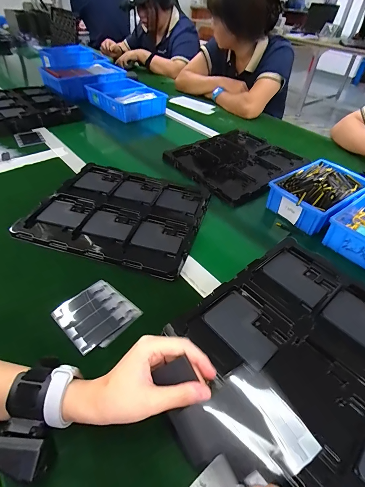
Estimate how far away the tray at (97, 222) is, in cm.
56.0
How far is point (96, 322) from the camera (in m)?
0.388
